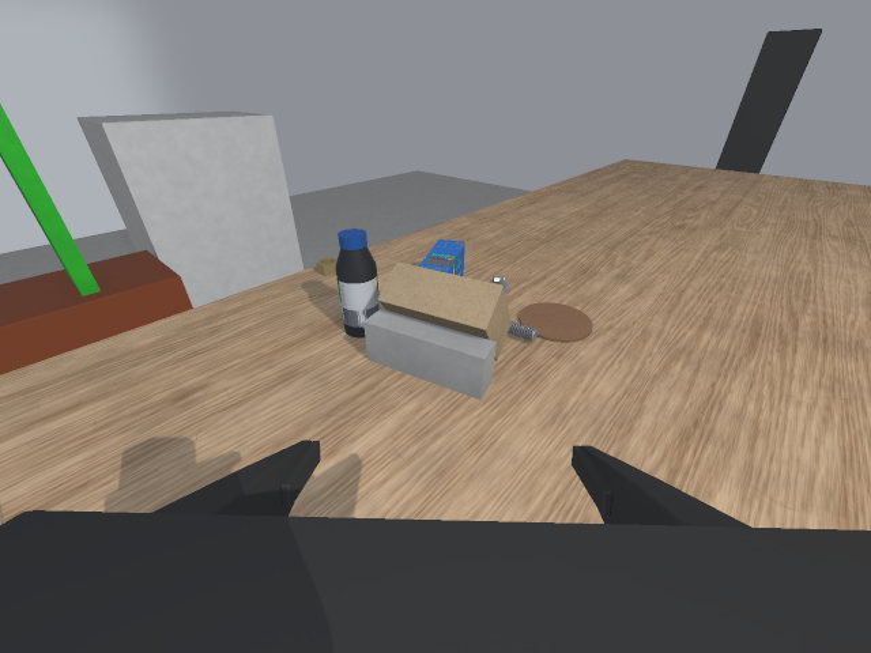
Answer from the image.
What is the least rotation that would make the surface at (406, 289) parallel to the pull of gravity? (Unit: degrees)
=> 55 degrees.
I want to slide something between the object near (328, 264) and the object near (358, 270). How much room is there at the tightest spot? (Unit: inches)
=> 5.8 inches.
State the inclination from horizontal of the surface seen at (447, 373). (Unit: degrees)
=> 90 degrees.
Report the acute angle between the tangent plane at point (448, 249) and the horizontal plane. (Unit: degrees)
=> 0 degrees.
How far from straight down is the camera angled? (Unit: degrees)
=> 57 degrees.
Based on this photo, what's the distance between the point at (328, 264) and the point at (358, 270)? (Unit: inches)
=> 8.1 inches.
